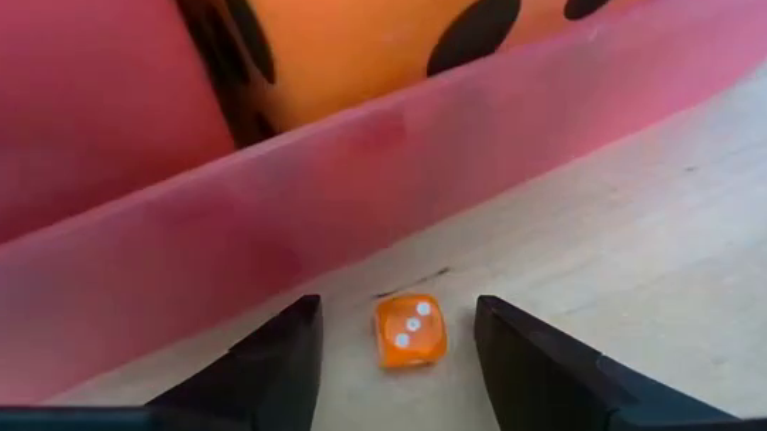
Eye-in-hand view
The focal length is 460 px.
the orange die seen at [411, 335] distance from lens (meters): 0.110
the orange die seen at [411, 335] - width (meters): 0.016
